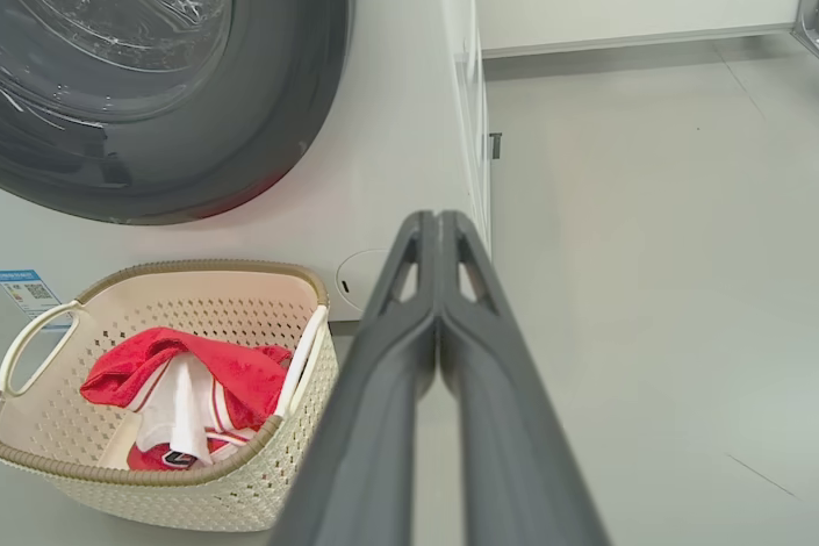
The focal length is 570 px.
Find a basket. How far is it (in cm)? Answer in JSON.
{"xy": [246, 302], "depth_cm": 61.6}
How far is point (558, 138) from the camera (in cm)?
97.0
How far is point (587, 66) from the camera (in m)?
1.172
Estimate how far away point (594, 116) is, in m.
1.009
